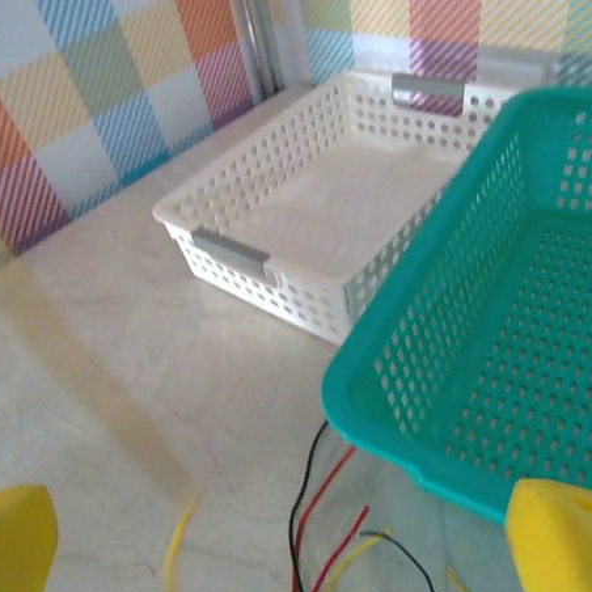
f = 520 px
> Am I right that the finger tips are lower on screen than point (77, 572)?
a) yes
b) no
b)
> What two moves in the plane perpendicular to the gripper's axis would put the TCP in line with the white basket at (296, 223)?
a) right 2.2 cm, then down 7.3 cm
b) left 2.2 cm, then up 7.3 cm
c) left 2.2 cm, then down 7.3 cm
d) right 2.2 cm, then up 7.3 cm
a)
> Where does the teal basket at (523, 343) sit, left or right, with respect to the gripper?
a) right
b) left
a)
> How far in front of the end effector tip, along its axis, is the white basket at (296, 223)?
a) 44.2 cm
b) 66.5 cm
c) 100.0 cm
a)
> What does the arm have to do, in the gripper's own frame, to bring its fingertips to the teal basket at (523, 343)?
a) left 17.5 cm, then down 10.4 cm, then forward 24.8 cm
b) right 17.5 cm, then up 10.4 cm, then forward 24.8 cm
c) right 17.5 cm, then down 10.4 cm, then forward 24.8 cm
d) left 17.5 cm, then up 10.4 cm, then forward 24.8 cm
c)
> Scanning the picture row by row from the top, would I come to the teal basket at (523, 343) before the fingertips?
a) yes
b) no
a)
